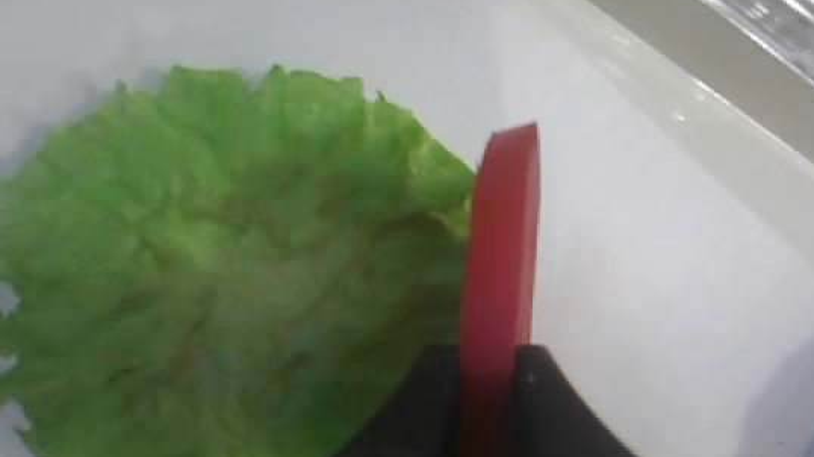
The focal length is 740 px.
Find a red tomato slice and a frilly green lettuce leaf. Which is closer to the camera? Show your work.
Red tomato slice: pixel (498, 289), depth ≈ 10.7 cm
Frilly green lettuce leaf: pixel (229, 303), depth ≈ 17.1 cm
Comparison: 10.7 < 17.1
Closer to the camera: red tomato slice
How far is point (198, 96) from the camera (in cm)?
16.6
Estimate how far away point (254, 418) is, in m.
0.175
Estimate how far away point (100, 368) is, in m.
0.166
